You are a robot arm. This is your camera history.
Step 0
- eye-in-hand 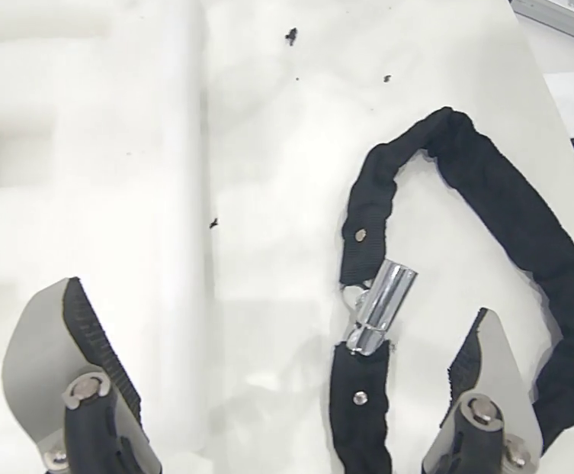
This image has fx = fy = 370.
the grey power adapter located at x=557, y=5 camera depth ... 1074 millimetres.
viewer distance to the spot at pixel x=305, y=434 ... 183 millimetres.
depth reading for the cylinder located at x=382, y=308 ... 175 millimetres.
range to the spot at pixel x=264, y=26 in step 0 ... 284 millimetres.
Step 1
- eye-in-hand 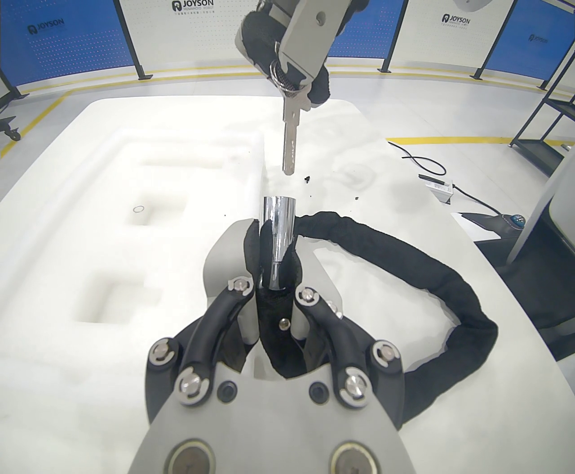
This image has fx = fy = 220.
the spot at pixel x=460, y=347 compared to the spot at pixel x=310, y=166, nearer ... The spot at pixel x=460, y=347.
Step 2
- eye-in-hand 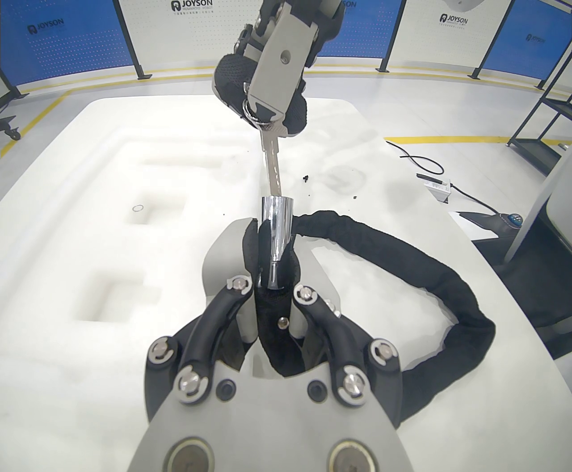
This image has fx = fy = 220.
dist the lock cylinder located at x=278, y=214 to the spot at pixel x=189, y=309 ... 93 millimetres.
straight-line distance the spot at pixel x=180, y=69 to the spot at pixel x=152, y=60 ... 328 millimetres.
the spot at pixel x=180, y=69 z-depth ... 2568 millimetres.
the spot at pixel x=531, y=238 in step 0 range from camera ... 213 millimetres.
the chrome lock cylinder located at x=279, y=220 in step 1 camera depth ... 117 millimetres.
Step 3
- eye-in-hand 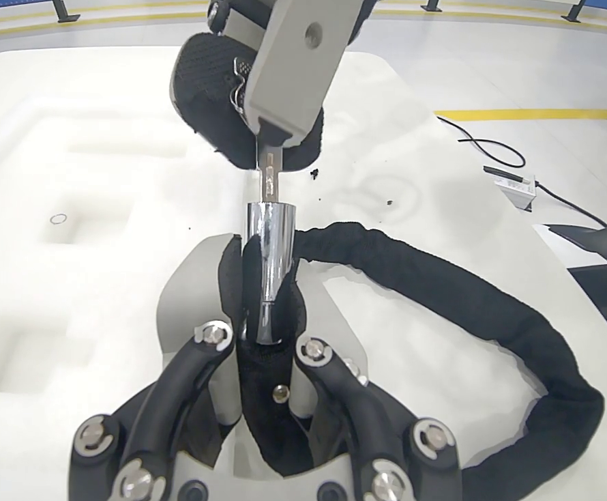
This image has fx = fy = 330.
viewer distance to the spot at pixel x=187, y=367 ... 74 millimetres.
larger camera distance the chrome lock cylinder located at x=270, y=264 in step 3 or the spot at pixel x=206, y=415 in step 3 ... The chrome lock cylinder located at x=270, y=264 in step 3.
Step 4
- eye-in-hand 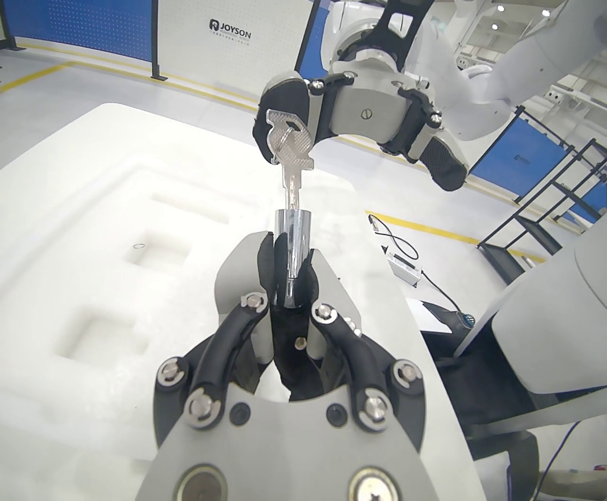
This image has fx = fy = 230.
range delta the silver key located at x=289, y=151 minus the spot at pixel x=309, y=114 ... -49 millimetres.
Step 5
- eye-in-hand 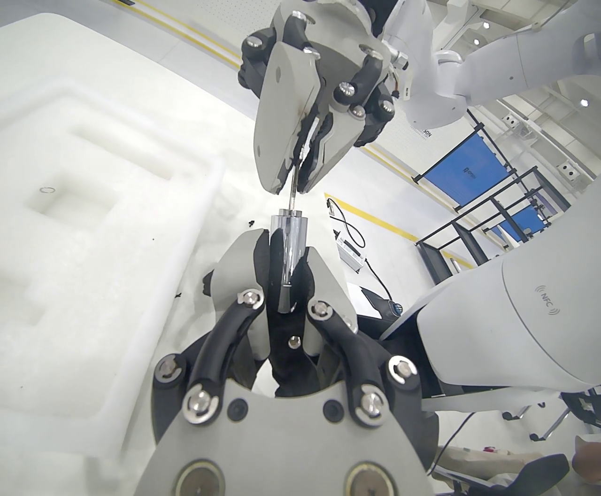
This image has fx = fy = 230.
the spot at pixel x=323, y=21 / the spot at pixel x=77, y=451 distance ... 261 millimetres.
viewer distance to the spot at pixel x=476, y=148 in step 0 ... 229 millimetres.
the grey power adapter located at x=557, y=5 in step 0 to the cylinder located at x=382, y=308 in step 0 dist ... 1349 millimetres.
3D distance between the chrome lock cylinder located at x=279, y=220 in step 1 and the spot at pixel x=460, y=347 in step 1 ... 185 millimetres.
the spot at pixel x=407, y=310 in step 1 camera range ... 195 millimetres.
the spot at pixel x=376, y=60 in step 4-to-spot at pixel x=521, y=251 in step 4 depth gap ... 2196 millimetres.
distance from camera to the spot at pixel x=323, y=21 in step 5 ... 112 millimetres.
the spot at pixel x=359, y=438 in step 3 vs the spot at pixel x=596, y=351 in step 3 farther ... The spot at pixel x=596, y=351 in step 3.
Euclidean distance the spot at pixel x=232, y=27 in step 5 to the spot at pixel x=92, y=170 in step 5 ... 3129 millimetres.
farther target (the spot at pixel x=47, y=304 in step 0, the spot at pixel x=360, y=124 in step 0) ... The spot at pixel x=360, y=124 in step 0.
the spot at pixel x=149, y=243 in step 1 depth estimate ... 186 millimetres.
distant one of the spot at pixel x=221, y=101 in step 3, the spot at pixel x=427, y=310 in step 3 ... The spot at pixel x=427, y=310 in step 3.
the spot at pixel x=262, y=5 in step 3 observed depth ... 129 millimetres.
